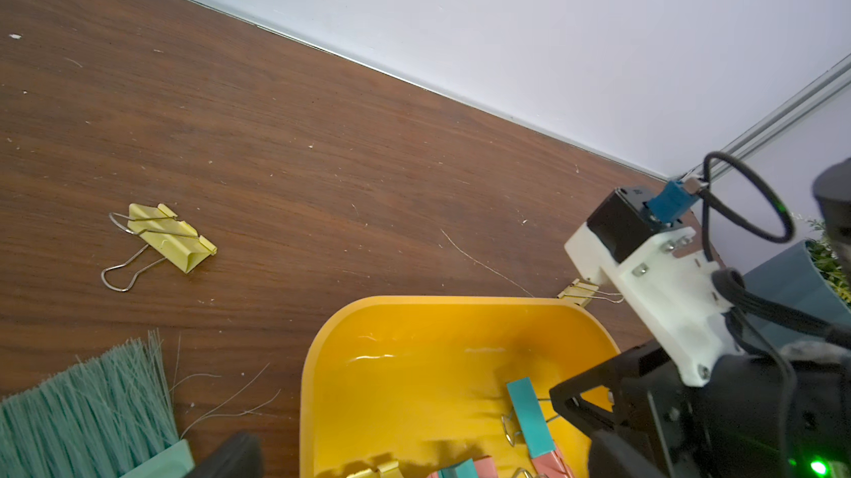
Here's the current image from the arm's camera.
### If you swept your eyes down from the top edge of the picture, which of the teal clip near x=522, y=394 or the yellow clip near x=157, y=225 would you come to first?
The yellow clip.

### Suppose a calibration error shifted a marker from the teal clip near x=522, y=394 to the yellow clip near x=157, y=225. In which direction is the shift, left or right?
Left.

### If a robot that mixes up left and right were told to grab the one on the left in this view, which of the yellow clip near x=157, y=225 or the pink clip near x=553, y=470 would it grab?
The pink clip.

